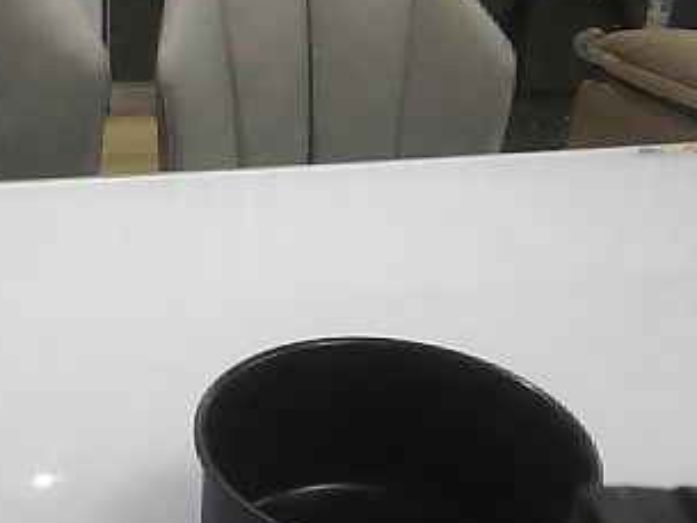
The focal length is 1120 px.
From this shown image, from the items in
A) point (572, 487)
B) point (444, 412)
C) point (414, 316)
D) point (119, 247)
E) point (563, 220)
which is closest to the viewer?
point (572, 487)

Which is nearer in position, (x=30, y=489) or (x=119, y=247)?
(x=30, y=489)

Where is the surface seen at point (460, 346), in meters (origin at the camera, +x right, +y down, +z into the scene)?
(0.073, 0.056, 0.743)

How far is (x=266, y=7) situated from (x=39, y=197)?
618mm

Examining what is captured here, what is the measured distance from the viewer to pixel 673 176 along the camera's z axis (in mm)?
1090

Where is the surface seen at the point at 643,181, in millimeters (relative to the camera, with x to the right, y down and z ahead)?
(272, -74, 1069)

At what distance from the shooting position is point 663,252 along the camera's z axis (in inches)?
36.22

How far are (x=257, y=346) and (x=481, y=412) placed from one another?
0.707 ft

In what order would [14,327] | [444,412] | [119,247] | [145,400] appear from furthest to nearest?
[119,247] > [14,327] > [145,400] > [444,412]

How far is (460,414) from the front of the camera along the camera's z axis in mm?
542

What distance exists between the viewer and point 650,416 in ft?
2.25

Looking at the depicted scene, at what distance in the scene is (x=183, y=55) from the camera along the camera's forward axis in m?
1.31

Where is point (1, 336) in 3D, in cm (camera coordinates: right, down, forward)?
(-21.7, 4.7, 68.7)

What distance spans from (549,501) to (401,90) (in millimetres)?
1047

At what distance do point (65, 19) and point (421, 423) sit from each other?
2.966ft

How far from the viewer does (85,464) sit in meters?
0.58

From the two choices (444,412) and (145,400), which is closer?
(444,412)

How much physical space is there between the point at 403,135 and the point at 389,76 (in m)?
0.08

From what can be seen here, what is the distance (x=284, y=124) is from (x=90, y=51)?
29.1 centimetres

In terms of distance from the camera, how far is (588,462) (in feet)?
1.54

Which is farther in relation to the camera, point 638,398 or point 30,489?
point 638,398

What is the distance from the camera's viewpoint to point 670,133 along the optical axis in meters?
1.85

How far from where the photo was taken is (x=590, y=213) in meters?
0.98
